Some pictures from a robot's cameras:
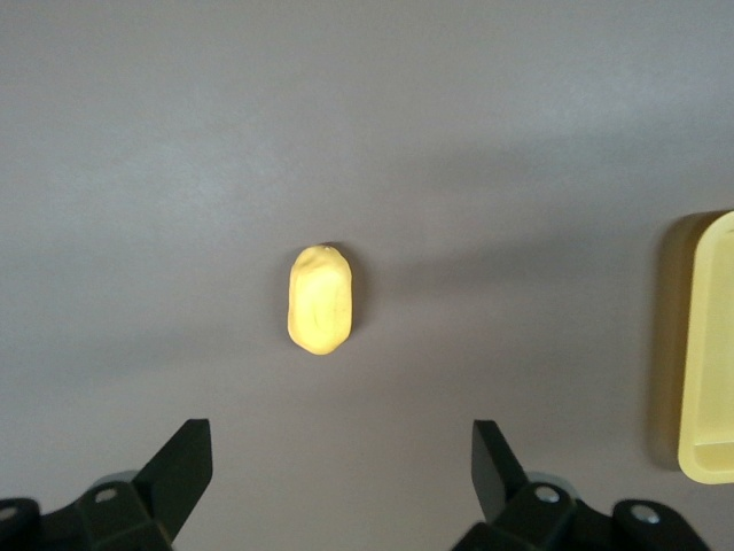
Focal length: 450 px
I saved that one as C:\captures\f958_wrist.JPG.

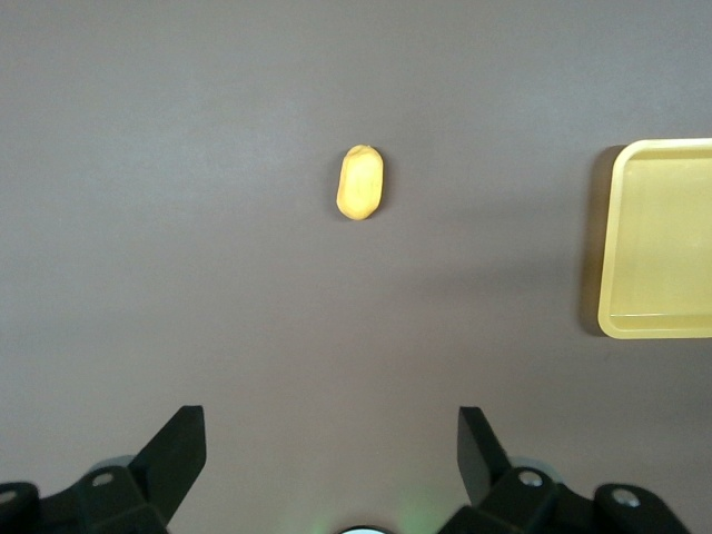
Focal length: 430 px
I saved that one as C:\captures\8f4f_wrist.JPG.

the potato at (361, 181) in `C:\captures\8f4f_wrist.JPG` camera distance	525 mm
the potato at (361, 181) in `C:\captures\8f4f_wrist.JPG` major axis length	94 mm
